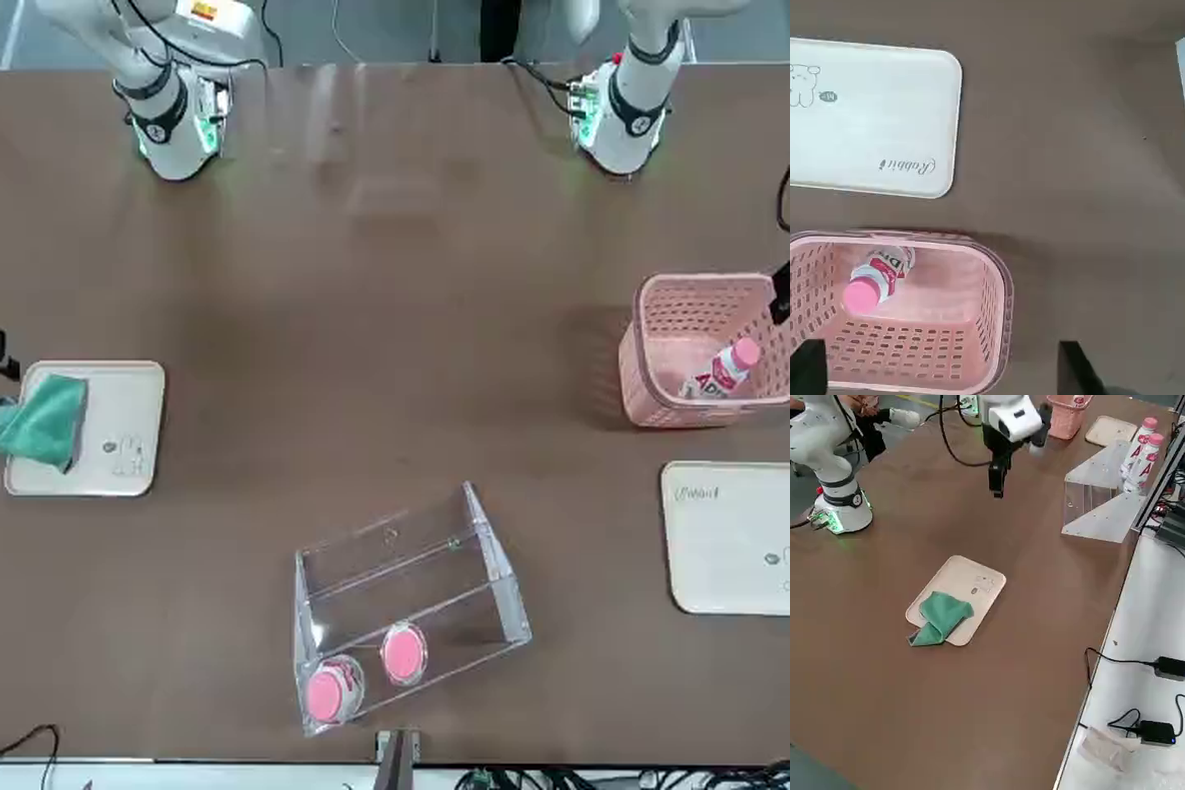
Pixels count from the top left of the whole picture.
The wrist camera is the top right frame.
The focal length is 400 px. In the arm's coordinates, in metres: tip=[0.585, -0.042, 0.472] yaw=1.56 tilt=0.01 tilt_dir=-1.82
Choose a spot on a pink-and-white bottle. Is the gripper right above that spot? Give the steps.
Pink-and-white bottle: at (874, 280)
Spot straight below the gripper: (969, 214)
Offset right in the image: about -0.104 m
Offset up in the image: about -0.056 m
Image right, in the arm's axes = (cos(yaw), sin(yaw)) = (cos(1.56), sin(1.56)) = (0.011, 1.000)
Image up, in the arm's axes = (-sin(yaw), cos(yaw)) = (-1.000, 0.011)
Move = offset right * image right + offset up * image up = -0.104 * (0.011, 1.000) + (-0.056) * (-1.000, 0.011) = (0.055, -0.105) m
Goal = tip + move = (0.585, -0.042) + (0.055, -0.105) = (0.640, -0.147) m
Length of the move = sqrt(0.055^2 + (-0.105)^2) = 0.119 m
Lined up (within 0.02 m)? 0.119 >= 0.02, so no
